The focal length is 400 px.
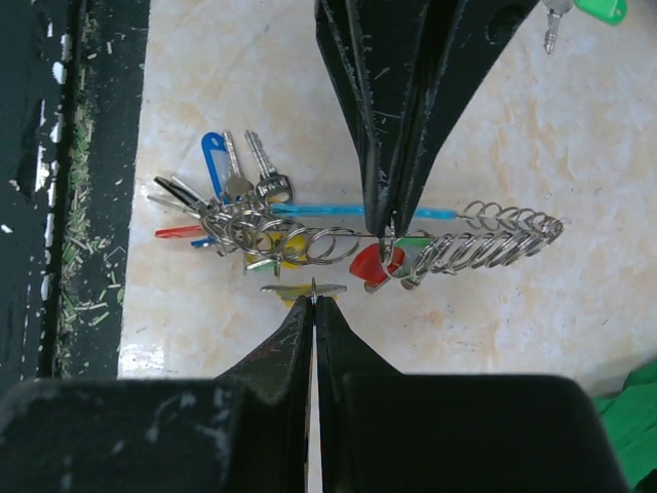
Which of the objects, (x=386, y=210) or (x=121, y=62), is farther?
(x=121, y=62)

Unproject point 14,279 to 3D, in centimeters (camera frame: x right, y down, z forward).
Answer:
(-18.2, 1.7, 23.0)

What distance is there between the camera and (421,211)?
0.282m

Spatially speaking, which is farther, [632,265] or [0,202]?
[632,265]

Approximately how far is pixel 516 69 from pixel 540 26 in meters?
0.039

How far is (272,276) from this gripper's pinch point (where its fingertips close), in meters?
0.120

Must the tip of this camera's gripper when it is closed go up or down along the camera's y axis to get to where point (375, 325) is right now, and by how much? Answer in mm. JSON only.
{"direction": "down", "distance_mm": 32}

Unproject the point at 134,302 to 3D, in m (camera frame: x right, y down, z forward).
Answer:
(-0.119, 0.032, 0.247)

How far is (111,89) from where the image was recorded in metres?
0.252

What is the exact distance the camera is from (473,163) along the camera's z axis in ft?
0.952

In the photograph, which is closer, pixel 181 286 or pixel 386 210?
pixel 386 210

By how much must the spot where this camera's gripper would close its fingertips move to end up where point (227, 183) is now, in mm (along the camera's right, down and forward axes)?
(-59, -61, 100)

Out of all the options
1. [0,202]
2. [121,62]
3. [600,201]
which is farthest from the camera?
[600,201]

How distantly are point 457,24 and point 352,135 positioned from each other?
69mm

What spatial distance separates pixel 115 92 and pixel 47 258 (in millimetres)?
110

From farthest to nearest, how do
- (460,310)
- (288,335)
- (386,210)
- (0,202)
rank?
(460,310) > (0,202) > (386,210) > (288,335)

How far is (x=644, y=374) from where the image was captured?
1.046ft

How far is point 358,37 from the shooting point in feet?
0.292

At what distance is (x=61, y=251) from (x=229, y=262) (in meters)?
0.104

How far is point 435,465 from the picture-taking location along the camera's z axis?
0.099 feet

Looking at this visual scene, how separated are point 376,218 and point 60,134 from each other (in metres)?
0.205

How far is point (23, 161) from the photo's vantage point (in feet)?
0.750

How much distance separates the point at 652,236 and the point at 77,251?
433mm

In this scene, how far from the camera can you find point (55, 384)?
1.34 inches

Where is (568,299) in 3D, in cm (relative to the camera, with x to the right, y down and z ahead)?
(18.9, 3.9, 31.4)

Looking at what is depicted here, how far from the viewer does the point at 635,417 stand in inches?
10.95

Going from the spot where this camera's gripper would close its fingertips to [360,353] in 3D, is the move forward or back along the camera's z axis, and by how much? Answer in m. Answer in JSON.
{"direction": "back", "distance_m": 0.058}
